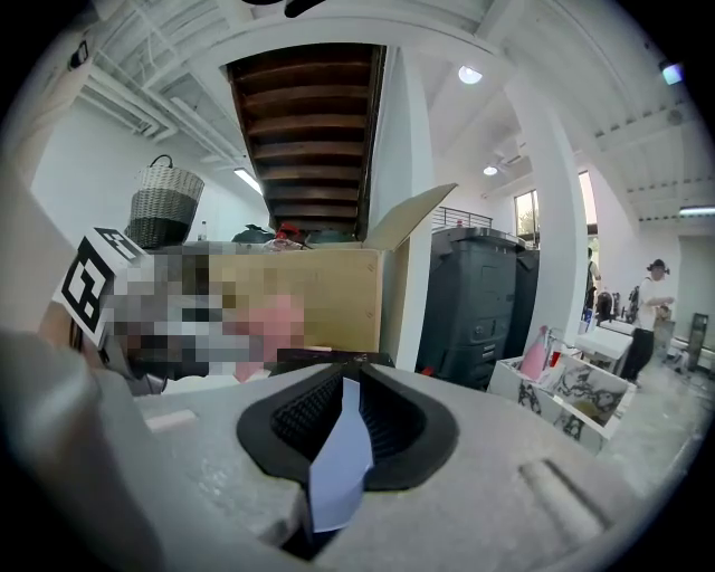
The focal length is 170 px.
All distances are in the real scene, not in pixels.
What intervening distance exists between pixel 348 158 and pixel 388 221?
1.33 metres

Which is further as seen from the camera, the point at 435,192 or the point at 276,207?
the point at 276,207

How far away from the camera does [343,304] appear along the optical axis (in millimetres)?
425

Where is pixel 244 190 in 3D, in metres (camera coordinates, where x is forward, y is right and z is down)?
(2.863, -2.249, -1.915)

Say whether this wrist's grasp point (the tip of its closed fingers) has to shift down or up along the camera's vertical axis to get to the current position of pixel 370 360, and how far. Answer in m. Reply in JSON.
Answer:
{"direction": "down", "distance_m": 0.148}

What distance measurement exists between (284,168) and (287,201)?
45.1 centimetres

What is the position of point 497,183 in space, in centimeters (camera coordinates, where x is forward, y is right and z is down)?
(333.0, 385.9, -268.2)

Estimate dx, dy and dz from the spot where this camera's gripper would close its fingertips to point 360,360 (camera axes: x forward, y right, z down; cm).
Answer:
(31.3, 2.4, 14.8)

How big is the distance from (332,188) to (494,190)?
464.4 cm

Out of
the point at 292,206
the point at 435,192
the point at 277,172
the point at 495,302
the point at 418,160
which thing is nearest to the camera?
the point at 435,192

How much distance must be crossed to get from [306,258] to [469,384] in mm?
1005

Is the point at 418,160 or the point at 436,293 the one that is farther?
the point at 436,293

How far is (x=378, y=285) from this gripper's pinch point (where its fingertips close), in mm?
319

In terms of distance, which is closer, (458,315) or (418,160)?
(418,160)

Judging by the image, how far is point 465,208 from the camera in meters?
4.23

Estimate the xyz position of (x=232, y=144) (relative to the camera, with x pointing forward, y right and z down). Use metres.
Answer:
(1.617, -1.647, -1.898)

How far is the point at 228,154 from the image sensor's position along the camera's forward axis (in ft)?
5.77

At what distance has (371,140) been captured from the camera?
4.434 feet

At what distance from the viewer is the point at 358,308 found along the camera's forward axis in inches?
16.87

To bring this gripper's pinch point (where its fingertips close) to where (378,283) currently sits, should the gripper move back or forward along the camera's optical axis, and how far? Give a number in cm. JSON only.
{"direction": "forward", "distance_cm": 30.7}

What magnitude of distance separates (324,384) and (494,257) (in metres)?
0.94

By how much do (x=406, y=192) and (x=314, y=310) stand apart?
24.88 inches

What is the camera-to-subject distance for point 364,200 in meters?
2.04

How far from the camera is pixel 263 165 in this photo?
1596 millimetres

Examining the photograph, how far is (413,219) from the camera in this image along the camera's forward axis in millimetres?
409

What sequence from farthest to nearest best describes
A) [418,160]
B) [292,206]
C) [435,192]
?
[292,206] > [418,160] > [435,192]

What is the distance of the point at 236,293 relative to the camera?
1.401 feet
